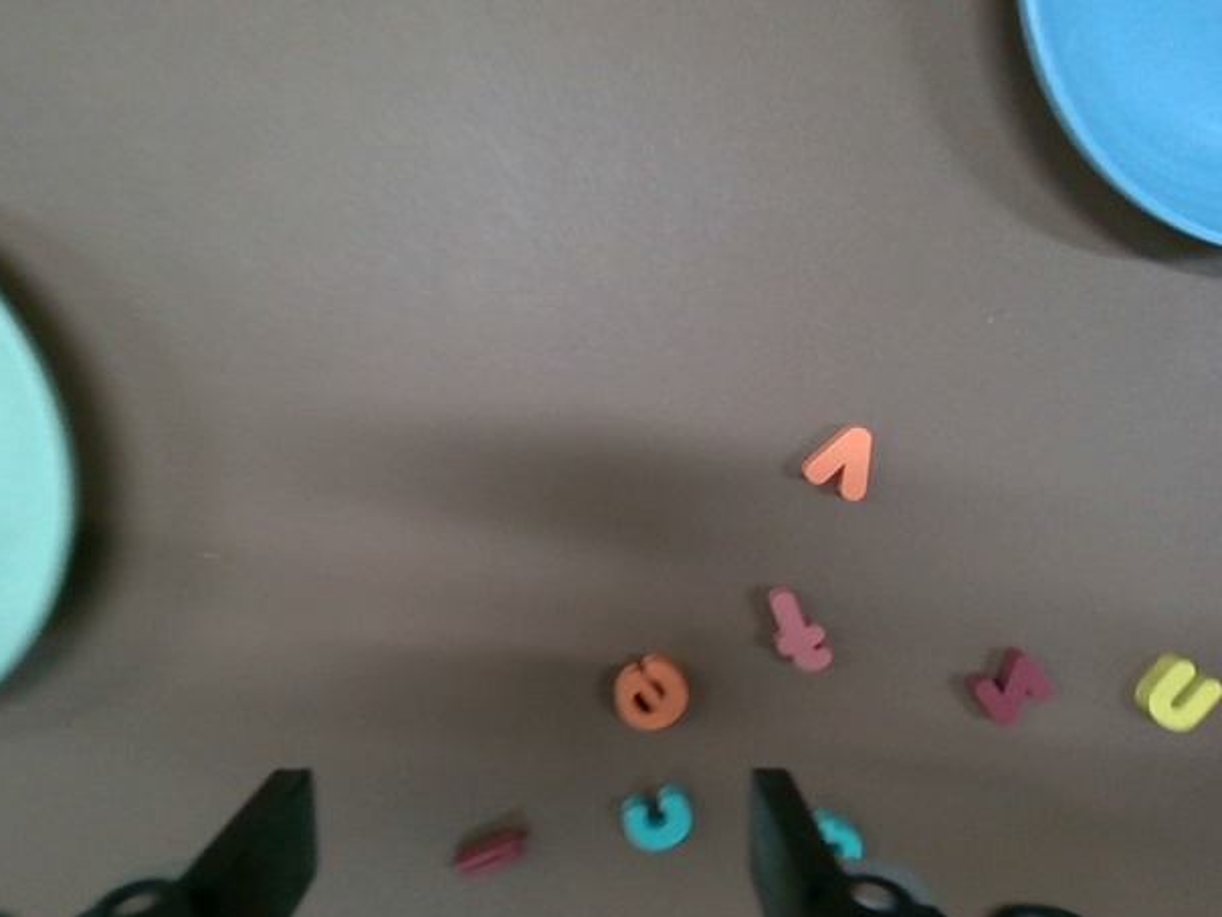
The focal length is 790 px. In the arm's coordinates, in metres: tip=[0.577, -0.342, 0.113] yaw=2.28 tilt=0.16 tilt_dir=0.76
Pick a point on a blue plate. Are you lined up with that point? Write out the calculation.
Blue plate: at (1130, 71)
Where the gripper would land: (550, 583)
Error right in the picture ≈ 0.186 m
Error up in the picture ≈ 0.165 m
Picture right, in the arm's axes = (cos(yaw), sin(yaw)) = (cos(2.28), sin(2.28)) = (-0.651, 0.759)
Picture up, in the arm's axes = (-sin(yaw), cos(yaw)) = (-0.759, -0.651)
Move = error right * picture right + error up * picture up = 0.186 * (-0.651, 0.759) + 0.165 * (-0.759, -0.651) = (-0.246, 0.034) m
Goal = tip + move = (0.577, -0.342) + (-0.246, 0.034) = (0.331, -0.308) m
Distance to move = sqrt((-0.246)^2 + 0.034^2) = 0.248 m
Lined up (within 0.02 m)? 0.248 >= 0.02, so no
